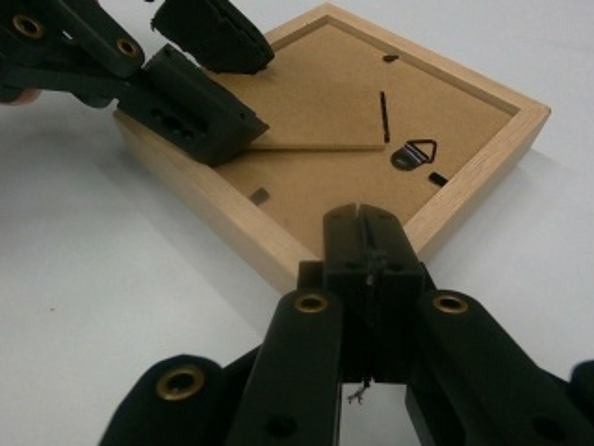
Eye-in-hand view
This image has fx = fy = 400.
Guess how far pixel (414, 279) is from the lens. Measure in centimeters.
~6.8 centimeters.

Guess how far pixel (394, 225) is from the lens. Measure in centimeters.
~8.0 centimeters.

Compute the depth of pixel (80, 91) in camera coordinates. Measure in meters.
~0.103 meters.

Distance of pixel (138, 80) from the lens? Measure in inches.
~4.4 inches.

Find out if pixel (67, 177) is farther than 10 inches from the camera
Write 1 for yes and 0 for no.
0

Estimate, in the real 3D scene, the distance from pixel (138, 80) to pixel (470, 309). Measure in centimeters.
~10.0 centimeters.

